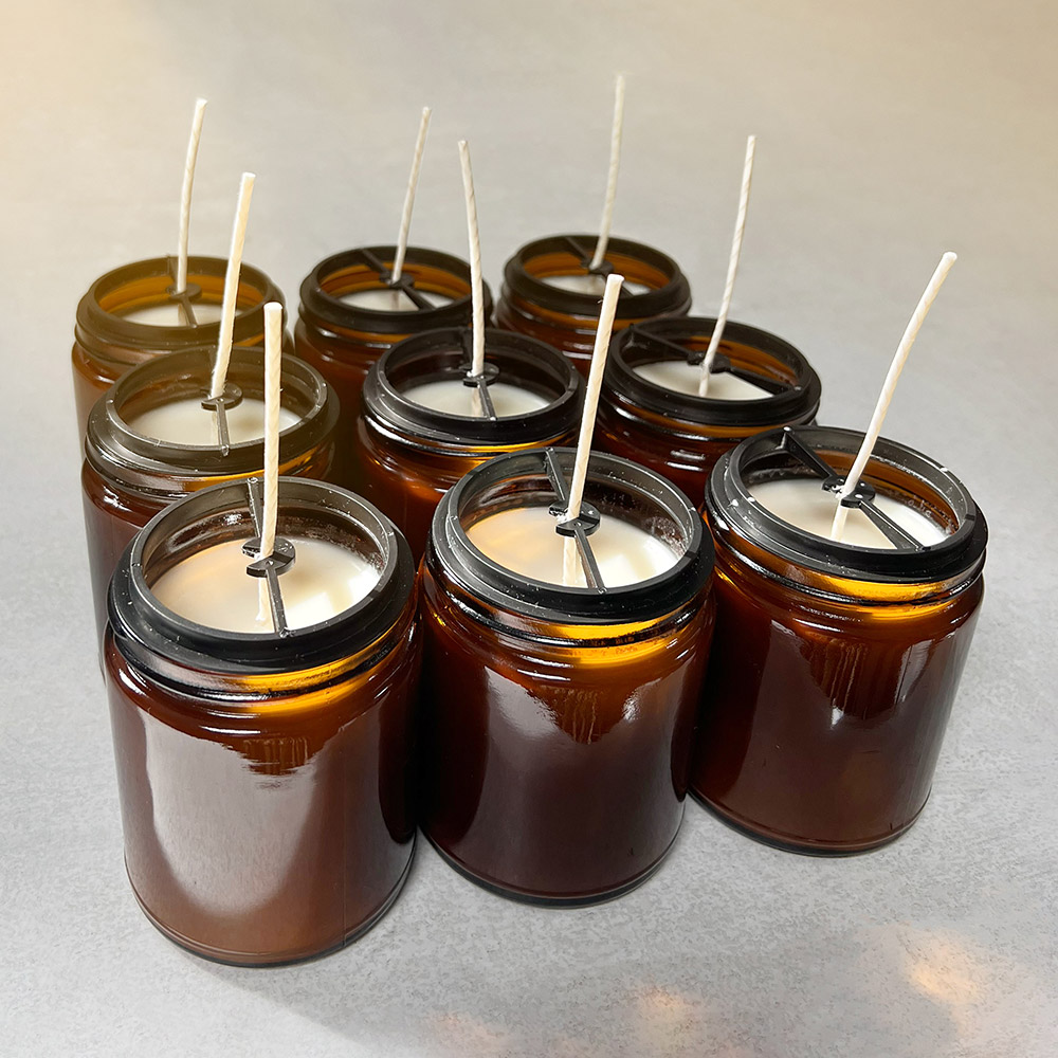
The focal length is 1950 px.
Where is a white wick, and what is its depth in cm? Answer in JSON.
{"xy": [589, 420], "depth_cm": 45.5}
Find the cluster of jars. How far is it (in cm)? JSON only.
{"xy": [486, 604], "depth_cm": 44.4}
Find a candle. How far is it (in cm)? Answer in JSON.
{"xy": [237, 591], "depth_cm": 45.4}
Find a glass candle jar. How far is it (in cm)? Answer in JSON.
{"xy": [266, 741], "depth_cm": 42.7}
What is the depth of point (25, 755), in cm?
52.3
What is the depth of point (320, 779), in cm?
43.9
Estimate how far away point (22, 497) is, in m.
0.63
